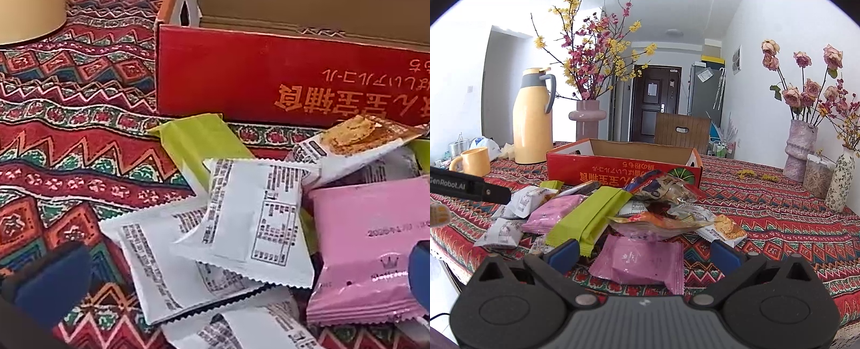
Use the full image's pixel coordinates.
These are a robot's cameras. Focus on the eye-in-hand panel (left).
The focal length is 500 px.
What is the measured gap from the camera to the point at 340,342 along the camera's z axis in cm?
21.2

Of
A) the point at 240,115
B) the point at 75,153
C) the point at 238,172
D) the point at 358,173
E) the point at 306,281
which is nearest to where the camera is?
the point at 306,281

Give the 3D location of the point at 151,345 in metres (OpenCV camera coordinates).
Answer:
(-0.028, 0.073, 0.202)

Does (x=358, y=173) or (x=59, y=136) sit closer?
(x=358, y=173)

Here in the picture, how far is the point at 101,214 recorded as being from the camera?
26.9cm

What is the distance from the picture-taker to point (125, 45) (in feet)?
1.52

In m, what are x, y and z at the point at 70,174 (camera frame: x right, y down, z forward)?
(-0.089, 0.001, 0.298)

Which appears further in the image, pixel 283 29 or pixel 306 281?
pixel 283 29

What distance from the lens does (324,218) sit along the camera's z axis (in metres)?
0.24

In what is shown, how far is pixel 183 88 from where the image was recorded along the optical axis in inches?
13.78

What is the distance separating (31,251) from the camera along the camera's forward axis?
244 millimetres

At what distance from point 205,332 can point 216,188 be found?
67mm

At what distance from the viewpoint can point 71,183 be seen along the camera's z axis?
29.0 cm

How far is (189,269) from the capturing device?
0.23 metres

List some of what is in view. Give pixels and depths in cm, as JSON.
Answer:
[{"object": "pink packet", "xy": [374, 231], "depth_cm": 22.3}]

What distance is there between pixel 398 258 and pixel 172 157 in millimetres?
158

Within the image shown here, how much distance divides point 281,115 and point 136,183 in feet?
0.41

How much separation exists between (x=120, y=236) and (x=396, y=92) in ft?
0.75
